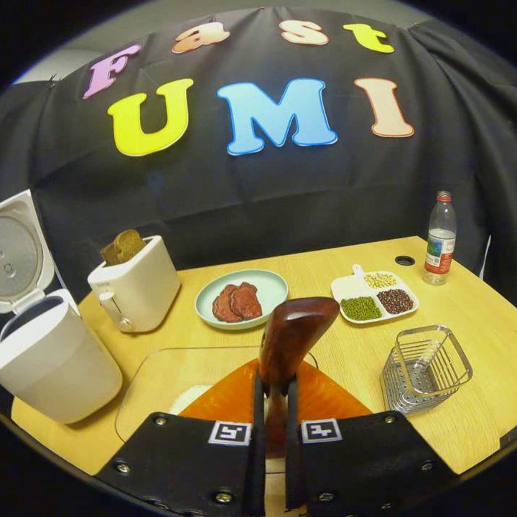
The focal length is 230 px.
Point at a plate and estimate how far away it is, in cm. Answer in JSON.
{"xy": [263, 278], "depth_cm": 57.3}
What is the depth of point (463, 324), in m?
0.308
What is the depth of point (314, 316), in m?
0.082
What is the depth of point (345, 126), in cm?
62.7
